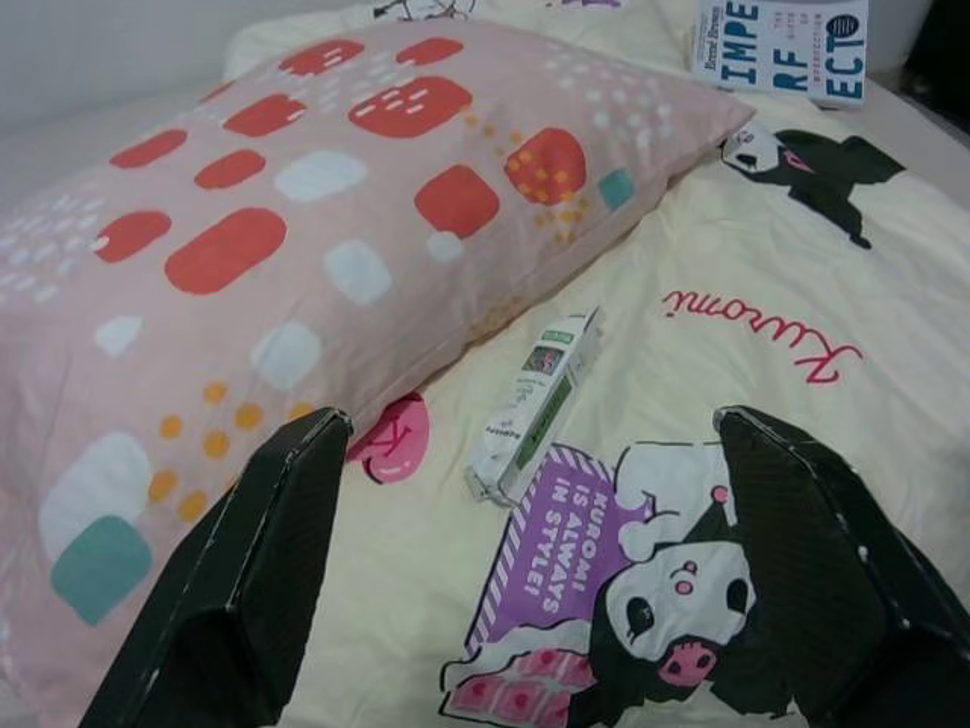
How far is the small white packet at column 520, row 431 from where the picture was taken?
I'd estimate 15.6 in.

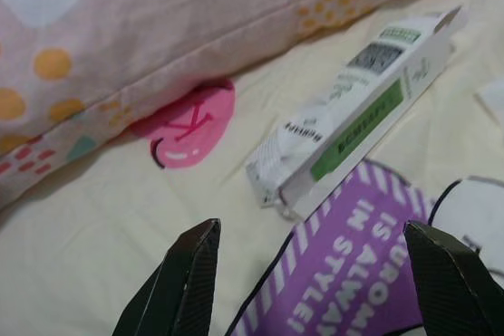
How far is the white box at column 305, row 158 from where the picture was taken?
I'd estimate 7.0 in.

